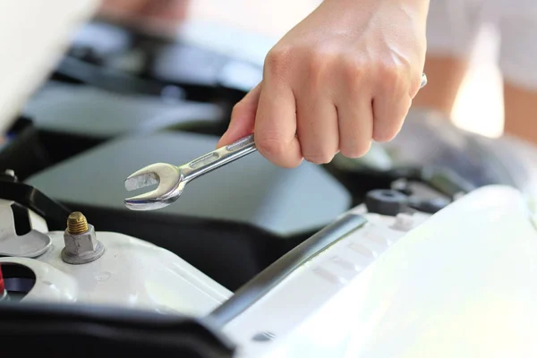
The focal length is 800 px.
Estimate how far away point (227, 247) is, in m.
0.593
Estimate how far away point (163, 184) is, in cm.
49.1
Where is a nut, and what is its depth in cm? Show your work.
Location: (80, 241)
Edge pixels: (75, 212), (84, 262)
Size in pixels = sqrt((84 - 75)^2 + (262 - 212)^2) = 51 px
True size: about 3.0 cm
Distance from the camera = focal length * true size / size in pixels = 800 * 3.0 / 51 = 47.1 cm
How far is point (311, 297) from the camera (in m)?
0.447
